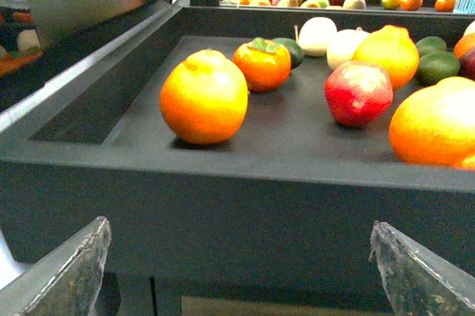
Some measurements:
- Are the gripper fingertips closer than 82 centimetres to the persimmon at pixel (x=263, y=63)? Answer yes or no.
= Yes.
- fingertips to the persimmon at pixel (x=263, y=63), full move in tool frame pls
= Right: 6.5 centimetres / down: 4.0 centimetres / forward: 38.2 centimetres.
